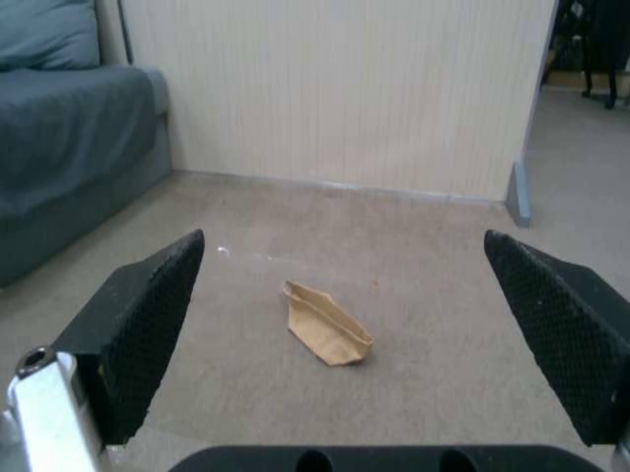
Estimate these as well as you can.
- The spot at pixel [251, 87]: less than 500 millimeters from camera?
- No
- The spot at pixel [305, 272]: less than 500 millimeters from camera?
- No
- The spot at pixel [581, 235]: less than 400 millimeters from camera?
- No
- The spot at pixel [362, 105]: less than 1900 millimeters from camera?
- Yes
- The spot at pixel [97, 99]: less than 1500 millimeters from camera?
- Yes
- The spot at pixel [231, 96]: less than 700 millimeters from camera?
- No
